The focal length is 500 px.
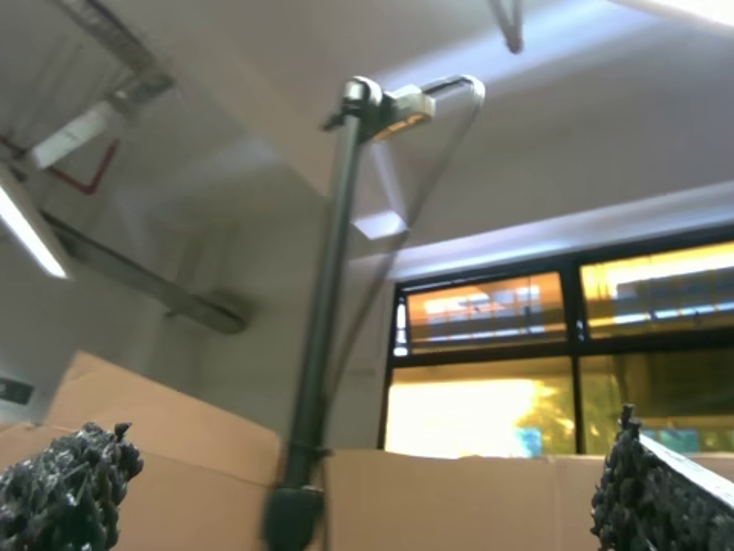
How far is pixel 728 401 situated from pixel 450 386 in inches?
56.69

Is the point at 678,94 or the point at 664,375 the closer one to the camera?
the point at 678,94

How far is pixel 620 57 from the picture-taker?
6.879ft

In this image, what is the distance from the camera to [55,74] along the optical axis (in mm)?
2719

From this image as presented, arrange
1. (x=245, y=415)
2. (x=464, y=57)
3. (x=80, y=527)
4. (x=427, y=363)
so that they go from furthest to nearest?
(x=245, y=415) > (x=427, y=363) > (x=464, y=57) > (x=80, y=527)

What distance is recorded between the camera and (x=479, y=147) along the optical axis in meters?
2.706

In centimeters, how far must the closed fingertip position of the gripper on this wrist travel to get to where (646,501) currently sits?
4.9

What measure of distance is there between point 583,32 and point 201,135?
2187mm

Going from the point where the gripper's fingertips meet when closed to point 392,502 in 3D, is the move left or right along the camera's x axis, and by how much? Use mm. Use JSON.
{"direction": "right", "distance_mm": 56}

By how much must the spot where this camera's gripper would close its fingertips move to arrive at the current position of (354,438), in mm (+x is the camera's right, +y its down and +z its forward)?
(-83, 1018, 3115)

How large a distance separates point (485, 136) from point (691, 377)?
5.253 ft

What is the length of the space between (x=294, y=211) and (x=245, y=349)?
1.222 meters

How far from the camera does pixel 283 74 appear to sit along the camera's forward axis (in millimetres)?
2259

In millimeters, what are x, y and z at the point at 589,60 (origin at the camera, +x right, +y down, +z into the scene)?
(965, -932, 2131)

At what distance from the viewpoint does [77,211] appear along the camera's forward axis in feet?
10.748

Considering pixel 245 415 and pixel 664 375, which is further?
pixel 245 415

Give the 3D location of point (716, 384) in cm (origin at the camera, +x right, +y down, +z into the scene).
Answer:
(170.1, 53.2, 238.9)

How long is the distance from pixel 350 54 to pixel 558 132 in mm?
1140

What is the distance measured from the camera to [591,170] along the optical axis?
259.7 cm

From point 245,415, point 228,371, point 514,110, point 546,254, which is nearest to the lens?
point 514,110

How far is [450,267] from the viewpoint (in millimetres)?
3263

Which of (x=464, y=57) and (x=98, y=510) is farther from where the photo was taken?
(x=464, y=57)

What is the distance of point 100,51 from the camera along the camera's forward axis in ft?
8.511

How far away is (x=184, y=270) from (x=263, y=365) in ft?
3.371

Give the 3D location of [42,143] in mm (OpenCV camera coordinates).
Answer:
(-1550, -631, 2351)

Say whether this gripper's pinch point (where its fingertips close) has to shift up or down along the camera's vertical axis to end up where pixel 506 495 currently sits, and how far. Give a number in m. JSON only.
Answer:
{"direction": "down", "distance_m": 0.398}

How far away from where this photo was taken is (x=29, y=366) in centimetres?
360.8
